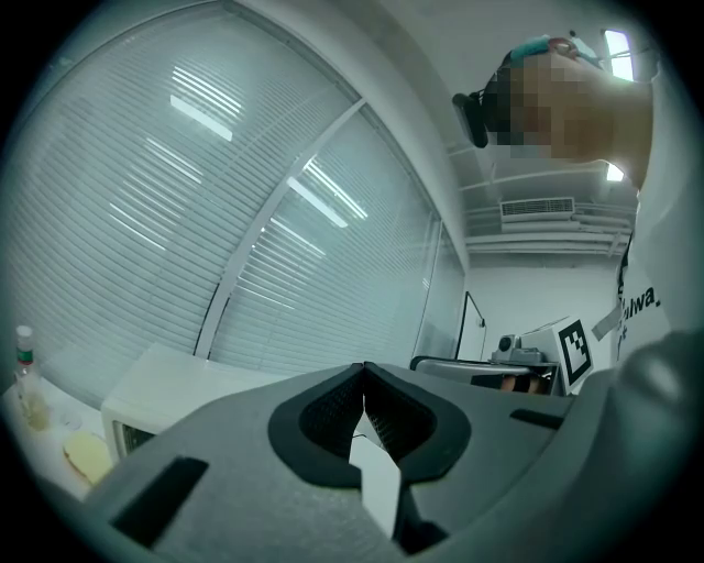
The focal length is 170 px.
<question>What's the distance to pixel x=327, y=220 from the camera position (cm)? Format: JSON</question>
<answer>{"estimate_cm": 57.1}</answer>
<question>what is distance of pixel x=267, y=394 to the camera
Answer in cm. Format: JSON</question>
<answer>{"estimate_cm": 6.2}</answer>
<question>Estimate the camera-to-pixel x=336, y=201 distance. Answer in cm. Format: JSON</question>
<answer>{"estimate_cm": 59.4}</answer>
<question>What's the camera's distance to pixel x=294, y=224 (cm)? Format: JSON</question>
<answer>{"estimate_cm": 49.0}</answer>
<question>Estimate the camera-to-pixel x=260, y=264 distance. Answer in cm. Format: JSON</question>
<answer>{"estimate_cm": 42.8}</answer>
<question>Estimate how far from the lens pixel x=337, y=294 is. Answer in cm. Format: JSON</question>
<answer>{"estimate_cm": 61.5}</answer>
